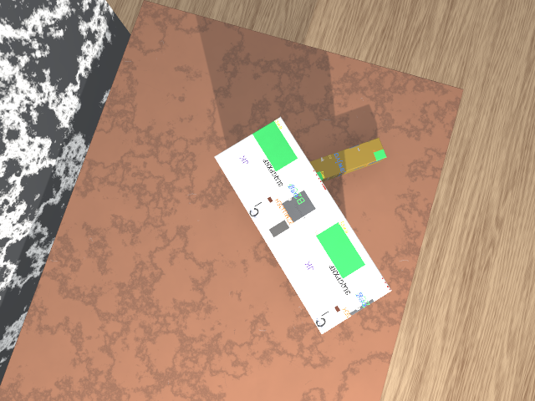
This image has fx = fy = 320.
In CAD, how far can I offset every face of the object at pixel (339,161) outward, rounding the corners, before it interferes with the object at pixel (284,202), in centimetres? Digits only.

0.7

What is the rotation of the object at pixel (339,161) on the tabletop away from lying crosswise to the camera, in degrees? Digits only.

19

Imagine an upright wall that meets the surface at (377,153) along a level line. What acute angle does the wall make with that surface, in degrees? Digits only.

90

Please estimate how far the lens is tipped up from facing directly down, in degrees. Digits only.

6

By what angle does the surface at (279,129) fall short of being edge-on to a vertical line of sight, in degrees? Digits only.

90

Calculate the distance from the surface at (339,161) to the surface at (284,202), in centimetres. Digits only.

17.9

